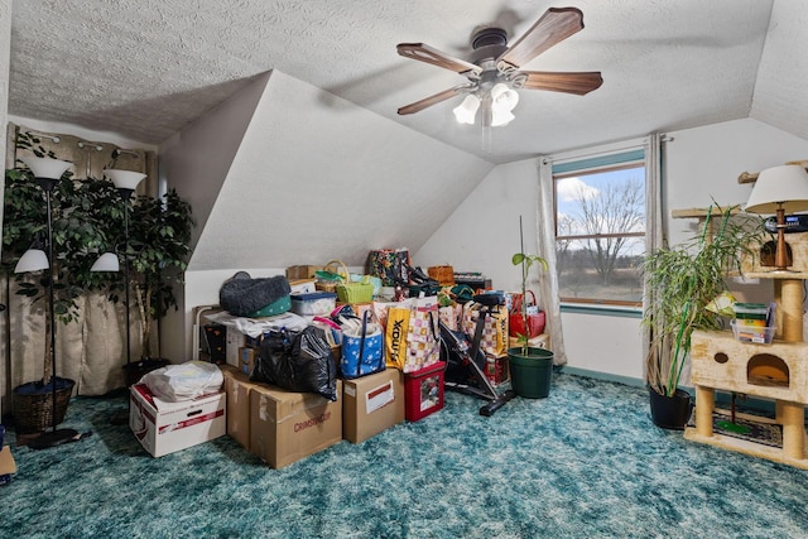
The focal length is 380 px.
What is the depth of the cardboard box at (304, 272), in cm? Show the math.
Endpoints: (285, 271), (323, 268)
Actual size ≈ 36.5 cm
Size in the image = √((323 − 285)² + (271 − 268)²) = 38 px
Depth = focal length × actual size ÷ size in the image = 380 × 36.5 ÷ 38 = 365.0 cm
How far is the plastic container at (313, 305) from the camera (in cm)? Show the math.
Endpoints: (291, 304), (336, 303)
Actual size ≈ 36.3 cm
Size in the image = √((336 − 291)² + (304 − 303)²) = 45 px
Depth = focal length × actual size ÷ size in the image = 380 × 36.3 ÷ 45 = 306.5 cm
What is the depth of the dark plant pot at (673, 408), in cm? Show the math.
Endpoints: (649, 406), (693, 406)
Actual size ≈ 29.3 cm
Size in the image = 693 − 649 = 44 px
Depth = focal length × actual size ÷ size in the image = 380 × 29.3 ÷ 44 = 253.0 cm
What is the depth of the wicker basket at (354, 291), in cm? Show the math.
Endpoints: (336, 293), (373, 293)
Actual size ≈ 32.6 cm
Size in the image = 373 − 336 = 37 px
Depth = focal length × actual size ÷ size in the image = 380 × 32.6 ÷ 37 = 334.8 cm
